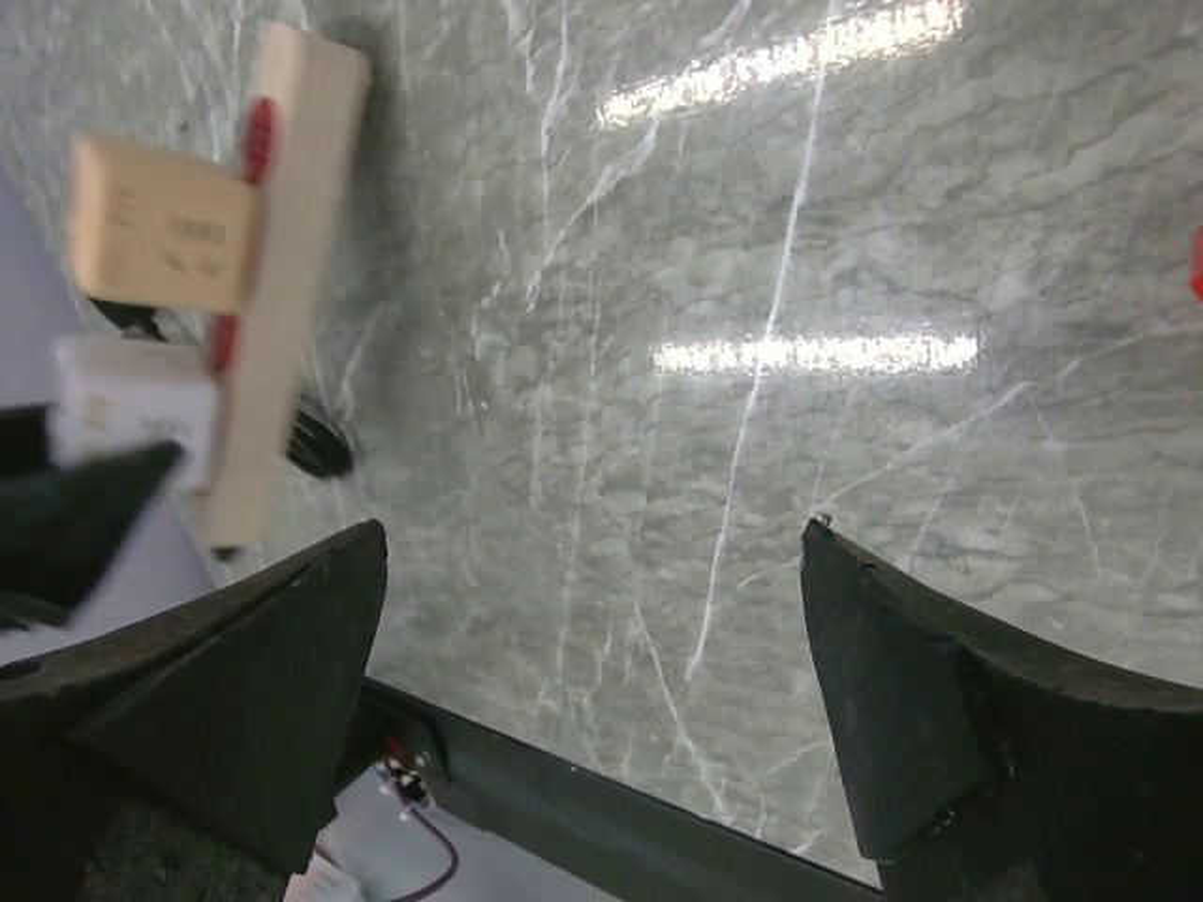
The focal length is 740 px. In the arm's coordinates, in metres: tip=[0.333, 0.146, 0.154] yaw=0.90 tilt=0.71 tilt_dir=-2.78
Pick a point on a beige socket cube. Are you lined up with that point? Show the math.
Beige socket cube: pixel (164, 224)
Where the gripper would land if it went straight down: (855, 329)
Offset right in the picture ≈ -0.239 m
Offset up in the picture ≈ 0.022 m
Picture right, in the arm's axes = (cos(yaw), sin(yaw)) = (cos(0.90), sin(0.90)) = (0.622, 0.783)
Picture up, in the arm's axes = (-sin(yaw), cos(yaw)) = (-0.783, 0.622)
Move = offset right × picture right + offset up × picture up = -0.239 × (0.622, 0.783) + 0.022 × (-0.783, 0.622) = (-0.166, -0.173) m
New position = tip + move = (0.333, 0.146) + (-0.166, -0.173) = (0.167, -0.027) m
Distance to move = √((-0.166)² + (-0.173)²) = 0.240 m
Lined up (within 0.02 m)? 0.240 ≥ 0.02, so no
